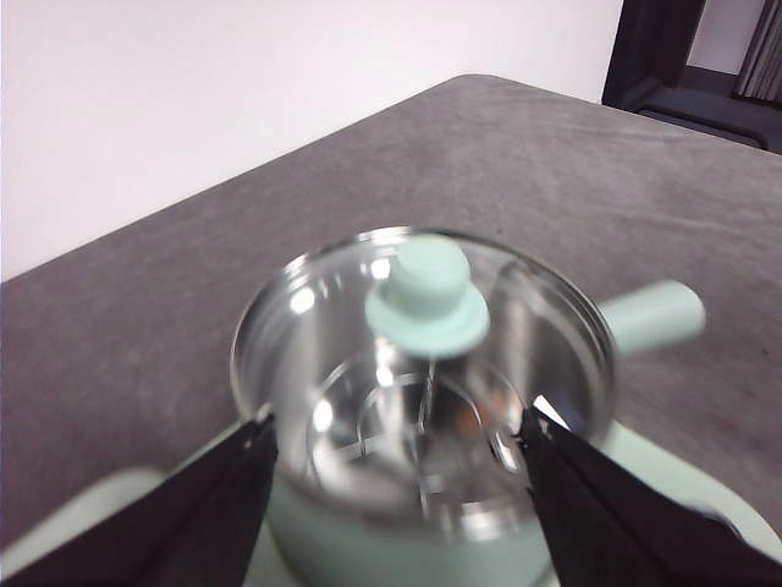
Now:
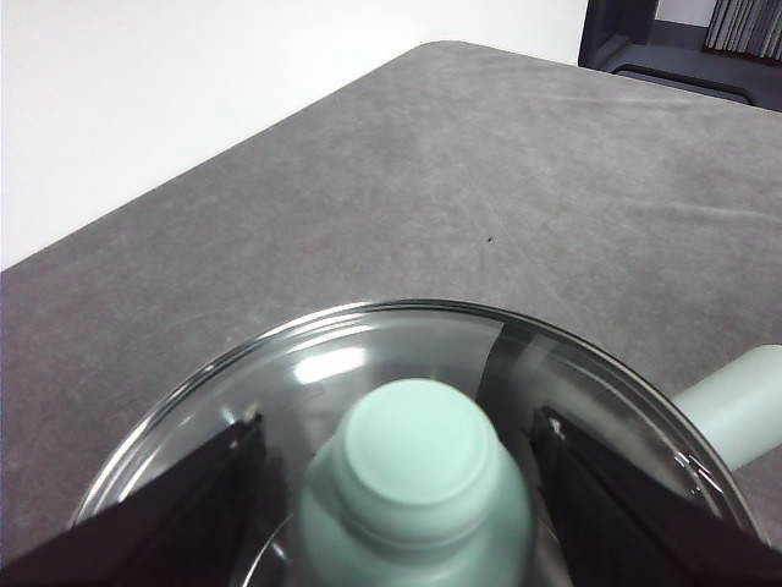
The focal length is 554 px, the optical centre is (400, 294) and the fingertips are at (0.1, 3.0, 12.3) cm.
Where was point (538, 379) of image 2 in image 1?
[522, 291]
